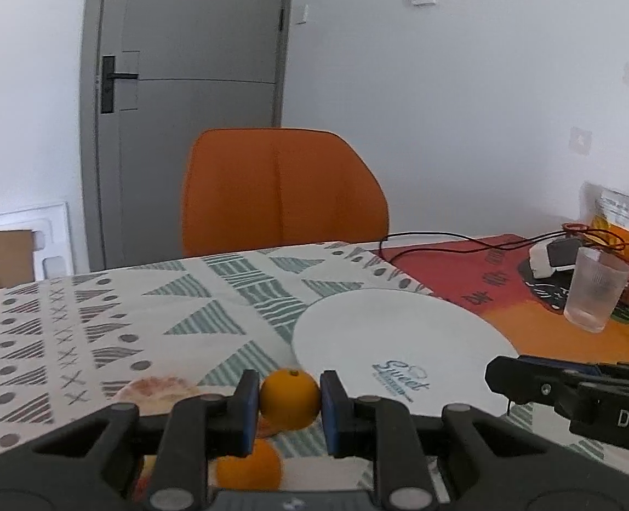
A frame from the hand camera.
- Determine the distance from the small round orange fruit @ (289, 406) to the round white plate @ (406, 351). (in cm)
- 27.3 centimeters
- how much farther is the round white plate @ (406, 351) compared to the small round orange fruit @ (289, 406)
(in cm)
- 25.2 centimeters
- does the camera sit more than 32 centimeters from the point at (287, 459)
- No
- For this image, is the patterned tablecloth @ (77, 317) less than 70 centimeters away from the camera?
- Yes
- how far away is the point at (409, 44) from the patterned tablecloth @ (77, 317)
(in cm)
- 114.1 centimeters
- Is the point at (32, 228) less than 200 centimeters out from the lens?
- Yes
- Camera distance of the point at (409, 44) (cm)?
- 109.3 centimeters
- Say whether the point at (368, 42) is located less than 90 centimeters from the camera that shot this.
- No
